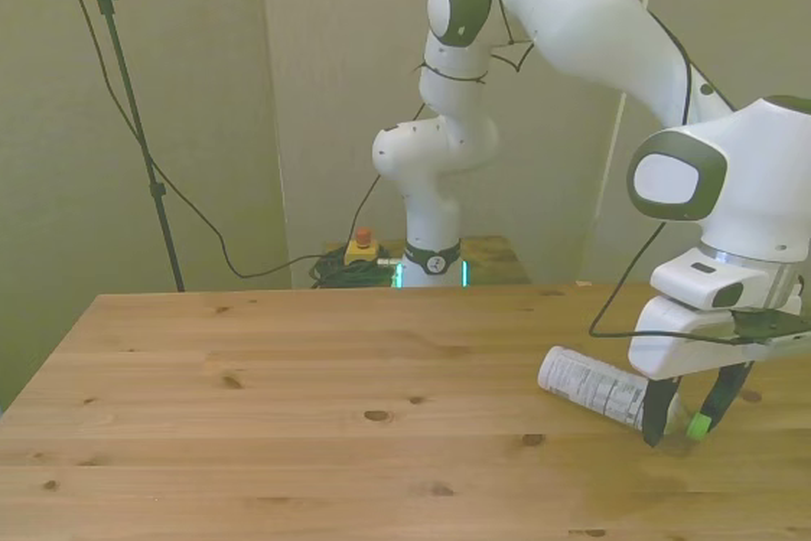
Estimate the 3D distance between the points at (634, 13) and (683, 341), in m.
0.366
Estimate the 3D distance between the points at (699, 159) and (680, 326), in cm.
15.6
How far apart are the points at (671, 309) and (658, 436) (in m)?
0.157
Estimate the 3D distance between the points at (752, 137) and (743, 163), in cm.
2.2
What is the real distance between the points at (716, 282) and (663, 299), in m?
0.046
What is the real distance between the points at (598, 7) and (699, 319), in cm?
35.7
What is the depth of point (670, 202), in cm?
54.6
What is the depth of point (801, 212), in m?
0.479
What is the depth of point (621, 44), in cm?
62.8
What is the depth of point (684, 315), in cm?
51.5
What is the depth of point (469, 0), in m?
0.723
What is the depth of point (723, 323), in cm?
54.9
